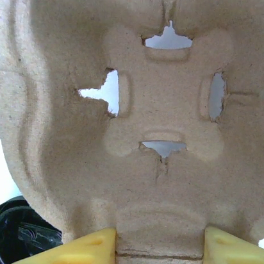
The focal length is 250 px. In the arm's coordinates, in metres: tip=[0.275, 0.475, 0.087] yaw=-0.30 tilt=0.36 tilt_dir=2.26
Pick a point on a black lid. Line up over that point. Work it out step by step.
Black lid: at (17, 232)
Going straight down, the gripper lands at: (160, 241)
Error right in the picture ≈ -0.133 m
Error up in the picture ≈ -0.056 m (measured parallel to the ground, though from here the point appears above the landing spot)
Picture right, in the arm's axes = (cos(yaw), sin(yaw)) = (cos(-0.30), sin(-0.30)) = (0.955, -0.296)
Picture up, in the arm's axes = (-sin(yaw), cos(yaw)) = (0.296, 0.955)
Move = error right * picture right + error up * picture up = -0.133 * (0.955, -0.296) + (-0.056) * (0.296, 0.955) = (-0.144, -0.014) m
Target = tip + move = (0.275, 0.475) + (-0.144, -0.014) = (0.131, 0.461) m
Distance to move = sqrt((-0.144)^2 + (-0.014)^2) = 0.145 m
Already lined up (within 0.02 m)? 0.145 >= 0.02, so no
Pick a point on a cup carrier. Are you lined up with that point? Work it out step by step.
Cup carrier: at (164, 113)
Going straight down, the gripper lands at: (160, 241)
Error right in the picture ≈ -0.006 m
Error up in the picture ≈ 0.044 m
Picture right, in the arm's axes = (cos(yaw), sin(yaw)) = (cos(-0.30), sin(-0.30)) = (0.955, -0.296)
Picture up, in the arm's axes = (-sin(yaw), cos(yaw)) = (0.296, 0.955)
Move = error right * picture right + error up * picture up = -0.006 * (0.955, -0.296) + 0.044 * (0.296, 0.955) = (0.007, 0.044) m
Target = tip + move = (0.275, 0.475) + (0.007, 0.044) = (0.282, 0.519) m
Distance to move = sqrt(0.007^2 + 0.044^2) = 0.045 m
Lined up (within 0.02 m)? 0.045 >= 0.02, so no
